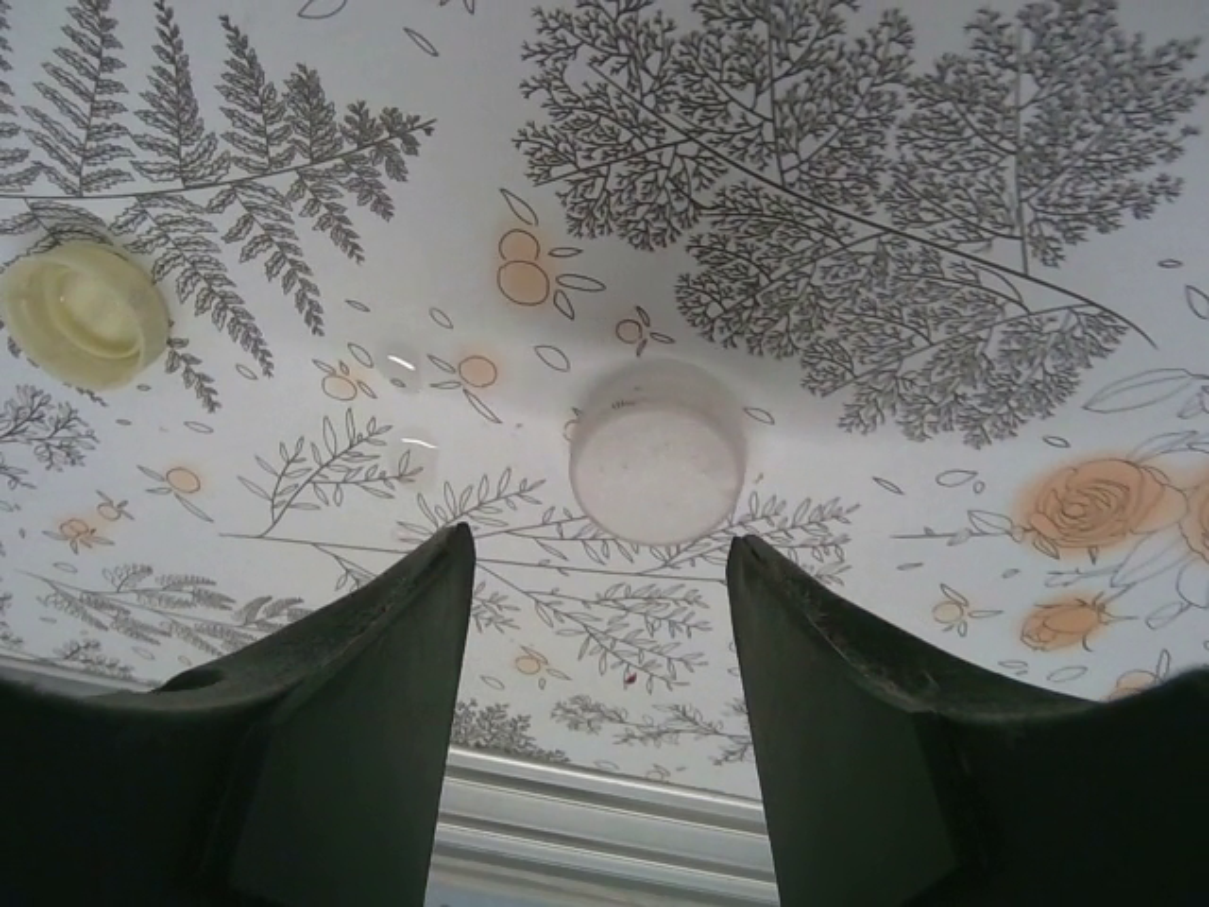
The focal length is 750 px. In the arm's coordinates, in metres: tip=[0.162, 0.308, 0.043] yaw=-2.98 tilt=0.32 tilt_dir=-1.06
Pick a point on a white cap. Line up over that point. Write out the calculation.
White cap: pixel (660, 456)
Where the gripper would land: (612, 480)
Offset right in the picture ~ 0.010 m
Offset up in the picture ~ 0.007 m
Picture right, in the arm's axes = (cos(yaw), sin(yaw)) = (cos(-2.98), sin(-2.98)) = (-0.987, -0.161)
Picture up, in the arm's axes = (-sin(yaw), cos(yaw)) = (0.161, -0.987)
Move = offset right * picture right + offset up * picture up = 0.010 * (-0.987, -0.161) + 0.007 * (0.161, -0.987) = (-0.009, -0.009) m
Goal = tip + move = (0.162, 0.308) + (-0.009, -0.009) = (0.153, 0.299) m
Length of the move = sqrt((-0.009)**2 + (-0.009)**2) = 0.013 m
Lined up to begin with (within 0.02 m)? 0.013 < 0.02, so yes
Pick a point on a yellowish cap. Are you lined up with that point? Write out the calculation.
Yellowish cap: pixel (85, 312)
Where the gripper would land: (612, 480)
Offset right in the picture ~ -0.120 m
Offset up in the picture ~ 0.034 m
Picture right, in the arm's axes = (cos(yaw), sin(yaw)) = (cos(-2.98), sin(-2.98)) = (-0.987, -0.161)
Picture up, in the arm's axes = (-sin(yaw), cos(yaw)) = (0.161, -0.987)
Move = offset right * picture right + offset up * picture up = -0.120 * (-0.987, -0.161) + 0.034 * (0.161, -0.987) = (0.124, -0.014) m
Goal = tip + move = (0.162, 0.308) + (0.124, -0.014) = (0.286, 0.294) m
Length of the move = sqrt(0.124**2 + (-0.014)**2) = 0.125 m
Lined up (within 0.02 m)? 0.125 >= 0.02, so no
